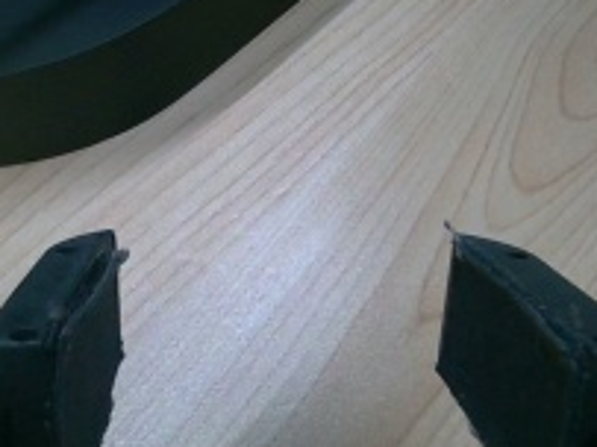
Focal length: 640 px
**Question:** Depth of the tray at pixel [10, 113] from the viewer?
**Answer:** 16.1 cm.

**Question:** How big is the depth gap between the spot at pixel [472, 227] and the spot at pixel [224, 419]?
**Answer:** 2.8 cm.

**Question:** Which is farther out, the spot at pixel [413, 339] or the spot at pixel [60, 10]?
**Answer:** The spot at pixel [60, 10].

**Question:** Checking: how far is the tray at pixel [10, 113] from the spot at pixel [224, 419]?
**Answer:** 9.7 cm.

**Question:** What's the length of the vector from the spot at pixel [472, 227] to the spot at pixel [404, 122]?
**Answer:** 3.8 cm.

